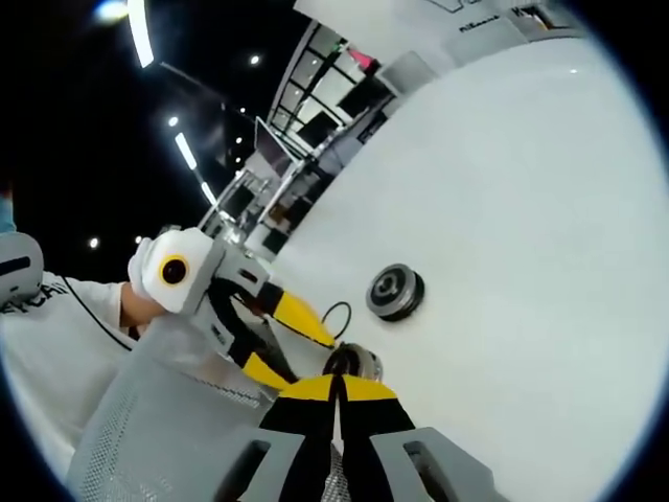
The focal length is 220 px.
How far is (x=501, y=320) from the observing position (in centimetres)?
9.2

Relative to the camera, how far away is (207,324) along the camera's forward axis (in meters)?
0.171

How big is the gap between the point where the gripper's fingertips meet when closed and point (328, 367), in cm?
2.5

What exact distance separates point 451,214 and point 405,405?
0.508 feet

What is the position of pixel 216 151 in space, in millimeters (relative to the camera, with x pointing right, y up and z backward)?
(-534, 509, -776)

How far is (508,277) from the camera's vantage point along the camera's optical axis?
0.101 metres

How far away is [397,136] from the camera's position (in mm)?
459

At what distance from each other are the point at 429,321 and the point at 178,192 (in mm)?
4705

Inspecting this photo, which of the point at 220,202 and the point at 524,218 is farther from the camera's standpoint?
the point at 220,202

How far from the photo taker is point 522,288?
0.091m

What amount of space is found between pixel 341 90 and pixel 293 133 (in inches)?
70.99

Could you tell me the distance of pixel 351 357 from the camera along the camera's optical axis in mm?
138

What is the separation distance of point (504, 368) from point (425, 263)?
0.104 meters

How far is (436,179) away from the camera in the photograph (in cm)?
22.2

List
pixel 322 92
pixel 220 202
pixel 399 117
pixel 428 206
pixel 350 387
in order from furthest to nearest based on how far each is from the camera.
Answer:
pixel 220 202 → pixel 322 92 → pixel 399 117 → pixel 428 206 → pixel 350 387

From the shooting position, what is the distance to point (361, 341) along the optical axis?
16.8 centimetres

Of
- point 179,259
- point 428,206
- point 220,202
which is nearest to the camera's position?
point 179,259

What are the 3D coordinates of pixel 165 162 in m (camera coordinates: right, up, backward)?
(-2.717, 1.636, -2.414)

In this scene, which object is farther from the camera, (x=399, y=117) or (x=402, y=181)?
(x=399, y=117)

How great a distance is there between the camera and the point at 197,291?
0.170 metres

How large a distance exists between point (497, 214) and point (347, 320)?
15.5cm

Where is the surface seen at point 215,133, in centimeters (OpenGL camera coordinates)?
(-45.4, 49.5, -62.3)

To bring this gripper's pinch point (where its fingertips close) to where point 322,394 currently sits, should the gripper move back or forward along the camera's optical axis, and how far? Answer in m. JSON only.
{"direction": "back", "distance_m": 0.047}

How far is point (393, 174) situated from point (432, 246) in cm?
20.5

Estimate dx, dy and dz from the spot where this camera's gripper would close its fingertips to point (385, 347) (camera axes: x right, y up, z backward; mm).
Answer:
(30, 4, -20)

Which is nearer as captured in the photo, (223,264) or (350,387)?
(350,387)

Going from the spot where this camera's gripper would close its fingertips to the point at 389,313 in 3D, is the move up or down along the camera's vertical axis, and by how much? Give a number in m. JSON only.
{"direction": "up", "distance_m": 0.030}
